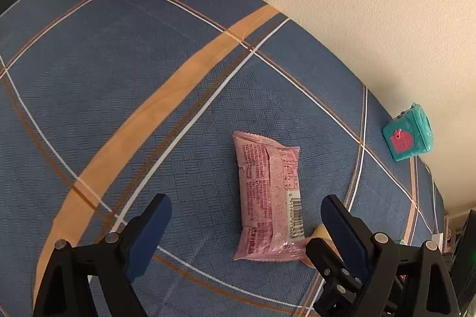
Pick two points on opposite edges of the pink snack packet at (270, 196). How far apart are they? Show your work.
Actual span ≈ 4.6 cm
Opposite edges: (240, 196), (300, 196)
Apparent span = 300 - 240 = 60 px
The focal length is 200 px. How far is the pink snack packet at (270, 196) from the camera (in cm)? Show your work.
Distance = focal length · actual span / apparent span = 200 · 4.6 / 60 = 15.3 cm
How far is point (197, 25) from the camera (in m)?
0.21
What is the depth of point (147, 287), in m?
0.11
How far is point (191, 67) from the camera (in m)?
0.19
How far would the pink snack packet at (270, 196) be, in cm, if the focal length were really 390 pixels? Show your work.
Distance = focal length · actual span / apparent span = 390 · 4.6 / 60 = 29.9 cm
